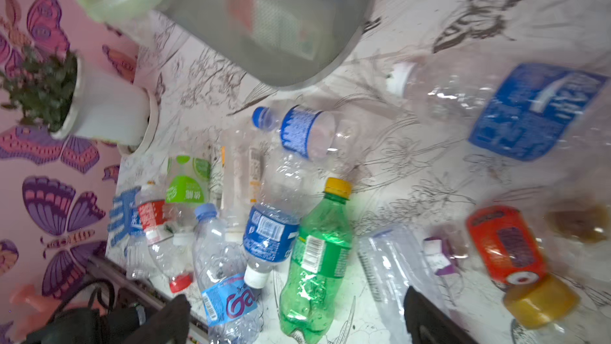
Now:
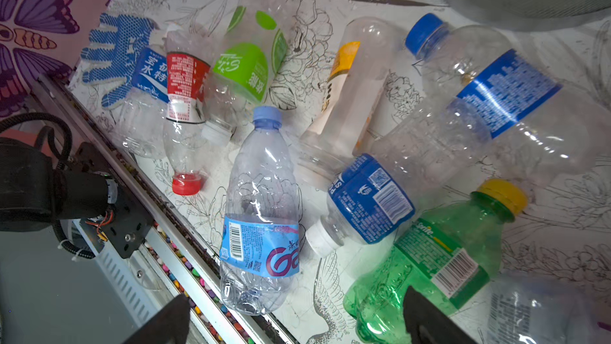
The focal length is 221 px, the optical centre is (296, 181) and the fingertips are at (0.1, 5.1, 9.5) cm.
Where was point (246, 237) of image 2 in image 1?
[212, 299]
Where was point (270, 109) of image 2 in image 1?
[202, 206]
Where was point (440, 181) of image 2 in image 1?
[301, 196]
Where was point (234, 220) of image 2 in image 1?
[203, 291]
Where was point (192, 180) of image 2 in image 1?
[181, 277]
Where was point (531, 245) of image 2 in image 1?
[384, 204]
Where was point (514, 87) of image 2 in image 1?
[296, 128]
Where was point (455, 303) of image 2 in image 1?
[324, 274]
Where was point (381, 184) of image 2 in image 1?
[258, 221]
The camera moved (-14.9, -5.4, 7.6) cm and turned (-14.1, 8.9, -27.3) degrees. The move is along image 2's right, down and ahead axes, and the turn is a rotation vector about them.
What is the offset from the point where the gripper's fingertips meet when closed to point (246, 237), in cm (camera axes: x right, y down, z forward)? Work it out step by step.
In image 1: (212, 299)
Lens distortion: small
With the camera's turn undone = (212, 299) rotated by (14.1, -8.9, 27.3) degrees = (145, 187)
Shift in x = 145 - 246 = -101 px
Pixels from centre = 145 - 296 = -151 px
Depth = (focal length · move right - pixels from centre · move ahead) / shift = (221 · (-14.9) - (-151) · 7.6) / (-101) = (-3292.9 - (-1147.6)) / (-101) = -2145.3 / (-101) = 21.2 cm
Right of the camera ≈ -4.8 cm
Down from the camera ≈ 5.0 cm
Offset = (right, down, depth) - fingertips = (-4.8, 5.0, 21.2) - (0.1, 5.1, 9.5) = (-4.9, -0.1, 11.7) cm
Between the fingers? no
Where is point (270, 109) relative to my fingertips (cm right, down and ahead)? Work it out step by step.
In image 1: (202, 206)
Lens distortion: small
With the camera's turn undone = (202, 206) rotated by (14.1, -8.9, 27.3) degrees = (168, 93)
Shift in x = 168 - 270 = -102 px
Pixels from centre = 168 - 296 = -128 px
Depth = (focal length · move right - pixels from centre · move ahead) / shift = (221 · (-14.9) - (-128) · 7.6) / (-102) = (-3292.9 - (-972.8)) / (-102) = -2320.1 / (-102) = 22.7 cm
Right of the camera ≈ -2.7 cm
Down from the camera ≈ -6.9 cm
Offset = (right, down, depth) - fingertips = (-2.7, -6.9, 22.7) - (0.1, 5.1, 9.5) = (-2.8, -12.0, 13.2) cm
Between the fingers? no
